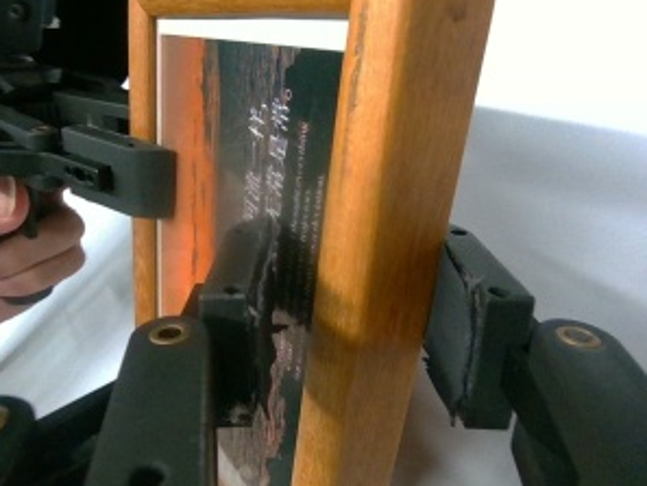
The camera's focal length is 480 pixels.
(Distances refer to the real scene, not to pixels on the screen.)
### I want to know how far pixel (x=347, y=40) is from pixel (x=465, y=201).
12.2 cm.

### Where in the image can you see any bar?
(x=404, y=140)

